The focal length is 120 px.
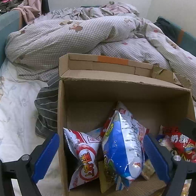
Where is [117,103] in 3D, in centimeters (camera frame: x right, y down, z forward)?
(4.3, 1.1, 25.1)

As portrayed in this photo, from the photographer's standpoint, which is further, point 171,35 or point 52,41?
point 171,35

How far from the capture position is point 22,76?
34.1cm

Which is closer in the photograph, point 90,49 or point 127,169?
point 127,169

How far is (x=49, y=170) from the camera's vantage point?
0.623 feet

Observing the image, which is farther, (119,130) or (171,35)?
(171,35)

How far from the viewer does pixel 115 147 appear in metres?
0.128

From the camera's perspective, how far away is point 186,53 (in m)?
0.382

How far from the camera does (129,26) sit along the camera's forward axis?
414mm

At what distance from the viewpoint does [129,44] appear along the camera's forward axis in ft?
1.463

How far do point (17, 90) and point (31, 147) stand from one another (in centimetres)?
20.0

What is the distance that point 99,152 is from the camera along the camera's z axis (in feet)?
0.519

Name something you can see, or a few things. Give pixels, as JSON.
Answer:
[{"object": "box", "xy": [63, 125]}]

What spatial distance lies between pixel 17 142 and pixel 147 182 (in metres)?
0.295

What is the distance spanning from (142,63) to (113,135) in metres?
0.295

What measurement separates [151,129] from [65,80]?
23.5 cm

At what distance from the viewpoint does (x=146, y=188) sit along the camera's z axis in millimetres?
135

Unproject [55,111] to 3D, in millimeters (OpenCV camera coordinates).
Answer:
(-89, 27, 230)
